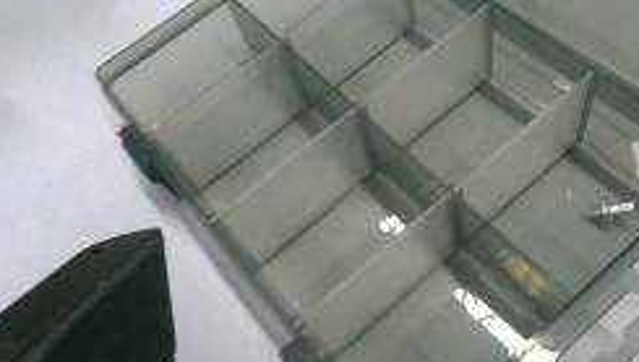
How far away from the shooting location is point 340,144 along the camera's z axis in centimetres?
20.5

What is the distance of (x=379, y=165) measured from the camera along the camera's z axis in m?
0.223

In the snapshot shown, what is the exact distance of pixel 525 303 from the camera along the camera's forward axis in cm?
18.5

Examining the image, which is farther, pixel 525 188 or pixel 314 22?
pixel 314 22

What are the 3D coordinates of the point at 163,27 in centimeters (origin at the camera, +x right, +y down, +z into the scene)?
(-6.4, -6.3, 24.9)

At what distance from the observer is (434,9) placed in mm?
257

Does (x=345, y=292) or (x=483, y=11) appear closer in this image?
(x=345, y=292)

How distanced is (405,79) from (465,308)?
3.34 inches

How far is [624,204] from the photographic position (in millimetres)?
197

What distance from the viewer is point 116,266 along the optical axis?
83 mm

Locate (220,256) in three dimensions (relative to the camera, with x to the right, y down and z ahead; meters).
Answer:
(-0.040, 0.031, 0.232)

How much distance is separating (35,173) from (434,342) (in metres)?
0.208

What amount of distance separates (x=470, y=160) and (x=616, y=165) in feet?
0.180

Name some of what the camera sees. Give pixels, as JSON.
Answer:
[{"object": "open box", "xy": [410, 191]}]

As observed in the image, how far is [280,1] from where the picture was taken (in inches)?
10.67

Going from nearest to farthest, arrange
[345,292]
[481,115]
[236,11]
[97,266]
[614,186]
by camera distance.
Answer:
[97,266]
[345,292]
[614,186]
[481,115]
[236,11]

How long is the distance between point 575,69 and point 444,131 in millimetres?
57

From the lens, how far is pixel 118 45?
0.316 m
